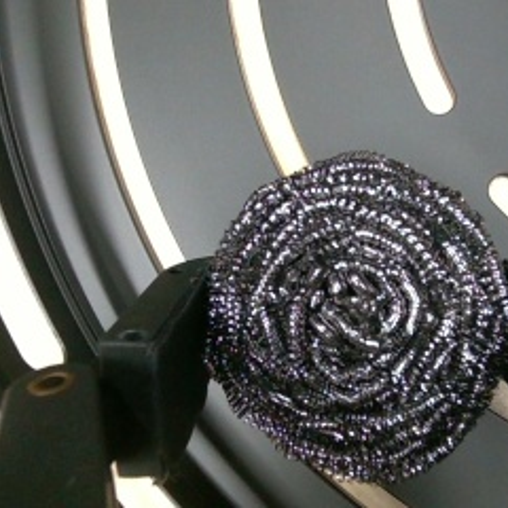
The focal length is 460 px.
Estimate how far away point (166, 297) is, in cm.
8.0
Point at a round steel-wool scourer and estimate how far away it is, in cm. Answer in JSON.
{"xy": [363, 301], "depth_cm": 7.8}
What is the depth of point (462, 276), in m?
0.079
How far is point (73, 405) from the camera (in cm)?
6.1
